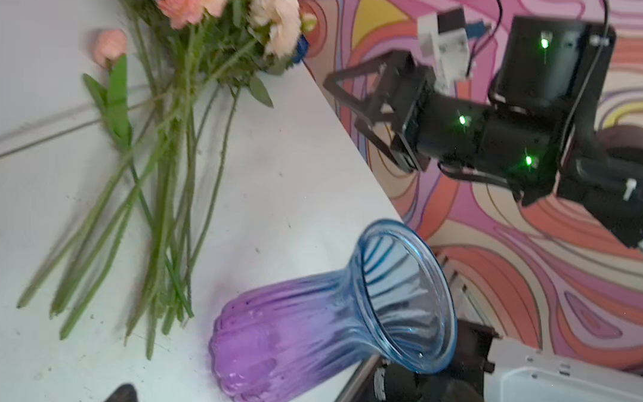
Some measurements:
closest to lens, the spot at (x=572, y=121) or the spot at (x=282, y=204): The spot at (x=572, y=121)
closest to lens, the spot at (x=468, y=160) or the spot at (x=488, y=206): The spot at (x=468, y=160)
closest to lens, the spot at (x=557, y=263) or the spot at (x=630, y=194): The spot at (x=630, y=194)
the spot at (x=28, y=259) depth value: 326 mm
